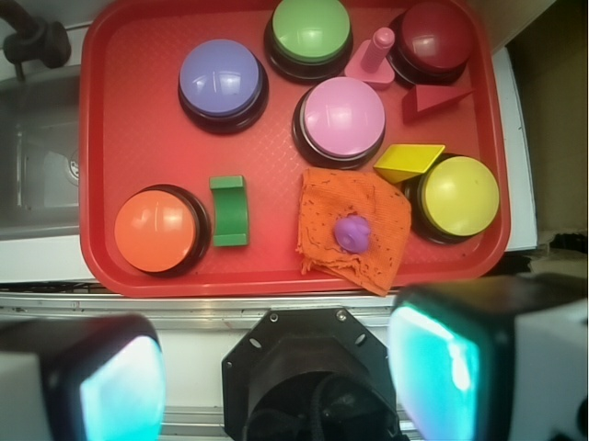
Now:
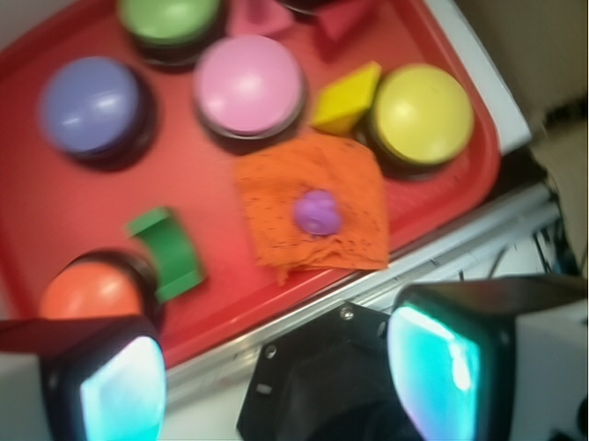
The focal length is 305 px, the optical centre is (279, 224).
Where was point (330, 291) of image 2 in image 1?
[335, 295]
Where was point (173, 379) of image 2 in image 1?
[187, 309]
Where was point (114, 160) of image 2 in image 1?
[218, 126]
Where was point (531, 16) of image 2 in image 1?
[576, 157]
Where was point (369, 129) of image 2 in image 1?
[417, 189]
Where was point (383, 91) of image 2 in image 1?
[438, 165]
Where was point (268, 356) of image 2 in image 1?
[267, 322]
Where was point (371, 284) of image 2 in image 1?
[366, 304]
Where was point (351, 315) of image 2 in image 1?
[344, 318]
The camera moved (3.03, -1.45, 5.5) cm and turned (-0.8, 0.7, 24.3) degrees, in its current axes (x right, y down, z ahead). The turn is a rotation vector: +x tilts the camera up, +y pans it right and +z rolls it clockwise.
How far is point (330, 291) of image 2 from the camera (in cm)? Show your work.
In image 1: (335, 295)
Lens distortion: small
Without the rotation = (335, 295) rotated by (0.8, -0.7, -24.3) degrees = (354, 262)
Disparity in y = 262 - 291 = -29 px
Pixels from centre = 262 - 224 = 38 px
Depth = (focal length * move down - pixels from centre * move ahead) / disparity = (305 * (-1.45) - 38 * 5.5) / (-29) = (-442.25 - 209) / (-29) = -651.25 / (-29) = 22.5 cm
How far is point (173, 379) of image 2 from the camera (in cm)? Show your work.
In image 1: (187, 309)
Lens distortion: small
Without the rotation = (187, 309) rotated by (0.8, -0.7, -24.3) degrees = (226, 336)
Disparity in x = 226 - 173 = 53 px
Pixels from centre = 226 - 279 = -53 px
Depth = (focal length * move right - pixels from centre * move ahead) / disparity = (305 * 3.03 - (-53) * 5.5) / 53 = (924.15 - (-291.5)) / 53 = 1215.65 / 53 = 22.9 cm
